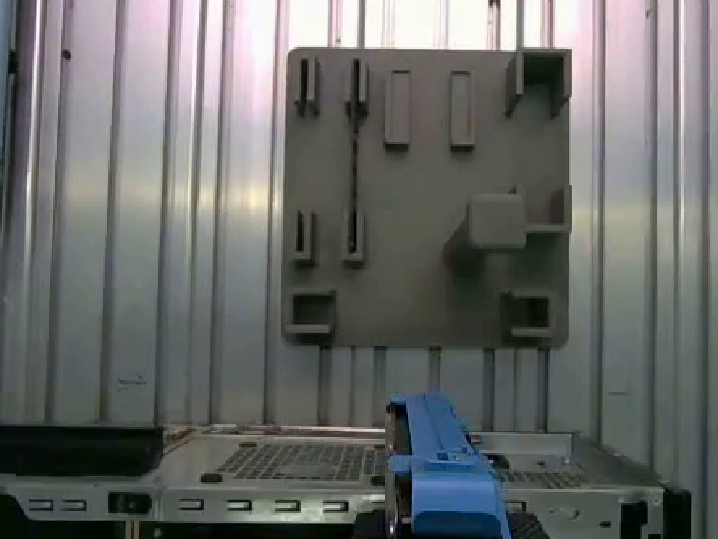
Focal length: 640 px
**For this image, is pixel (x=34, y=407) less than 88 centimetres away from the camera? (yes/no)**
yes

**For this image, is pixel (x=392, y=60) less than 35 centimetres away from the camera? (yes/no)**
no

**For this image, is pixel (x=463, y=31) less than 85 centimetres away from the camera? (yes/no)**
yes

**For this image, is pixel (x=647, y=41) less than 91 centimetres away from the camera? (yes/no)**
yes

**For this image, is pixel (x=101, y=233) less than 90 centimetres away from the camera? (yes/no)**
yes

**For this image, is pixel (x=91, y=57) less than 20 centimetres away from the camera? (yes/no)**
no

